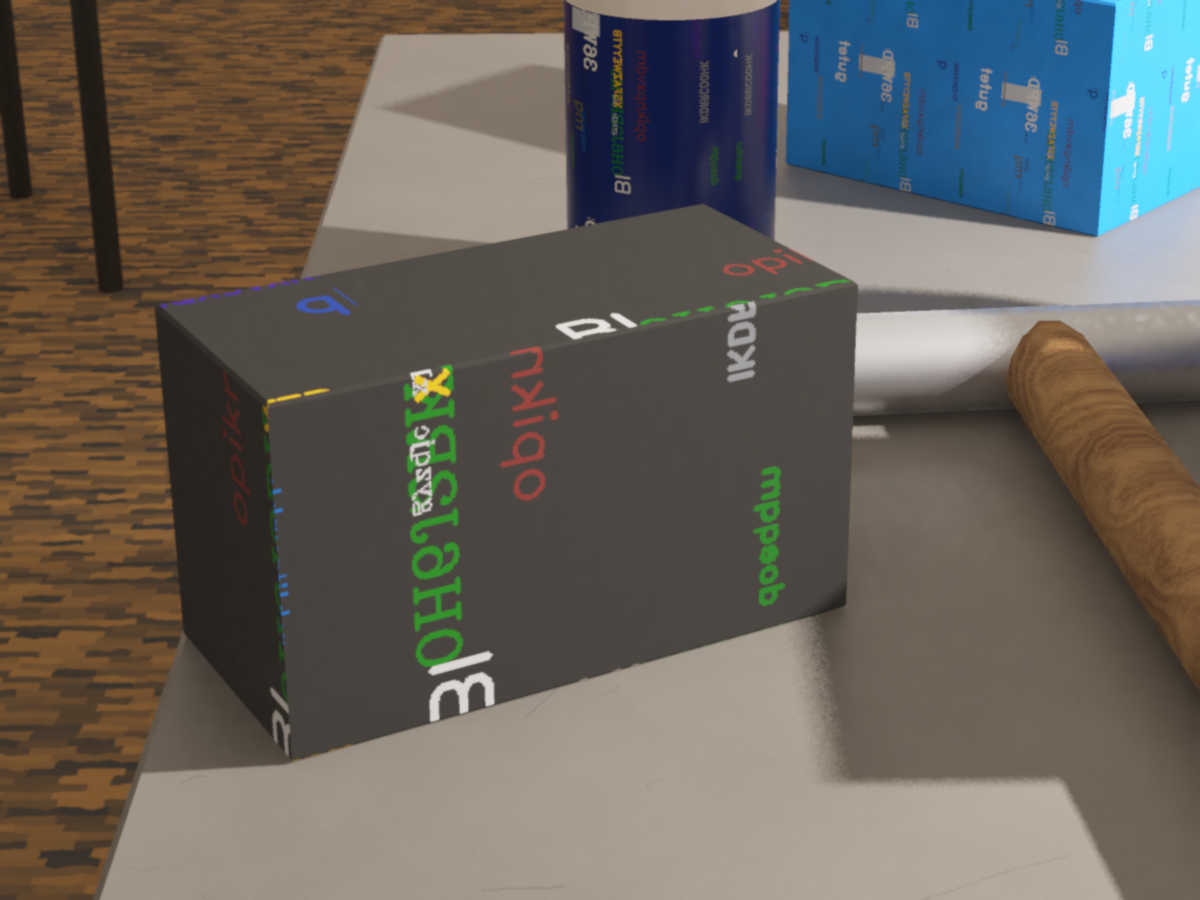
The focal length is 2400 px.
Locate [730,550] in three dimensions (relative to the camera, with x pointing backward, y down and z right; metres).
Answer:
(-0.505, 0.021, 0.027)

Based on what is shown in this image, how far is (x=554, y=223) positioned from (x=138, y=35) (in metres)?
3.05

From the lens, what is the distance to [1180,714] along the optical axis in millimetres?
484

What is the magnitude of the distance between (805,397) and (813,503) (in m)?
0.03

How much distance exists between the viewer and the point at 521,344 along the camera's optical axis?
46.5 cm

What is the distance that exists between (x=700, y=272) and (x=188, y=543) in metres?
0.12

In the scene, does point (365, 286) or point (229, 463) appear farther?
point (365, 286)

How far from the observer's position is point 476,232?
30.09 inches

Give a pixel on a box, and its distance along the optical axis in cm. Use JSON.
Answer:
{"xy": [505, 467], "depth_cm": 46.9}

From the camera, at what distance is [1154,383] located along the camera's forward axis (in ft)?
2.03

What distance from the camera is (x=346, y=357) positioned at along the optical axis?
1.508ft

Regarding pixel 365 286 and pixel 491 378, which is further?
pixel 365 286

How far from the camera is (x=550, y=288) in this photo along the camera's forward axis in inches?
19.45

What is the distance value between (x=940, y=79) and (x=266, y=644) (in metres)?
0.39

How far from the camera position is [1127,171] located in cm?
75.7

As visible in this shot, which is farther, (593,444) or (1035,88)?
(1035,88)

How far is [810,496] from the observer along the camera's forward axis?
0.51 metres

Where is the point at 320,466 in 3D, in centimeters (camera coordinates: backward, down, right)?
(-44.9, 0.3, -5.2)
